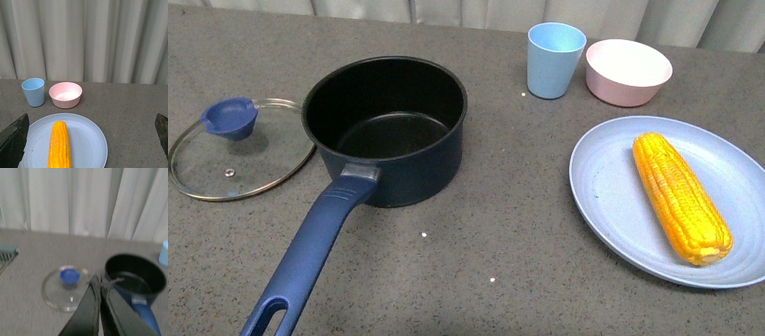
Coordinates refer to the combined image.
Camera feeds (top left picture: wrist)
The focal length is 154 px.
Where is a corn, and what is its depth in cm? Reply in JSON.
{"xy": [59, 150], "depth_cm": 33.9}
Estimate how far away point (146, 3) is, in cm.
54.6
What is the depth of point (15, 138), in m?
0.08
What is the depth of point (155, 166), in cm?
35.6
